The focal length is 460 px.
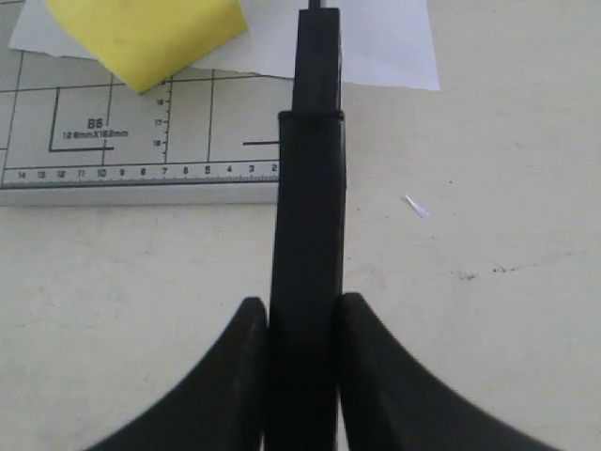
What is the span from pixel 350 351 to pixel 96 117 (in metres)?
0.179

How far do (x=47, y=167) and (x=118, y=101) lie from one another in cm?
4.4

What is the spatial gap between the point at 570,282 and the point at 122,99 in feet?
0.720

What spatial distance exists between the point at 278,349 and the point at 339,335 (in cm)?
1.4

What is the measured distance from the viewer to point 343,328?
0.314ft

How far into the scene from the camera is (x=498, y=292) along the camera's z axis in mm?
211

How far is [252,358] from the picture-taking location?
0.281ft

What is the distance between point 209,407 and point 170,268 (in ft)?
0.571

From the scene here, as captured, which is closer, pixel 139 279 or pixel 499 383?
pixel 499 383

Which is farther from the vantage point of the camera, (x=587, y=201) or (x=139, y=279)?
(x=139, y=279)

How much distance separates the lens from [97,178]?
0.692 ft

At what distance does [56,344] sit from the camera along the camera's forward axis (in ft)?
0.775

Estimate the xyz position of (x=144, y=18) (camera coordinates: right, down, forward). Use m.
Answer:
(-0.061, -0.073, 0.183)

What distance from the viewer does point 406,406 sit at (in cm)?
6.8

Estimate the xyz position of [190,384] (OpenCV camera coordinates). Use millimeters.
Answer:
(-17, 28, 73)

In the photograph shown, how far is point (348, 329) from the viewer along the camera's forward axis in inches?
3.67

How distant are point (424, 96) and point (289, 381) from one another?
18.9cm

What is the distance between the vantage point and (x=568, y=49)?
229 mm

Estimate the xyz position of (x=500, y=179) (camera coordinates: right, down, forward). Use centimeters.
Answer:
(9.6, -1.2, 22.1)

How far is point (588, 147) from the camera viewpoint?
0.218 metres
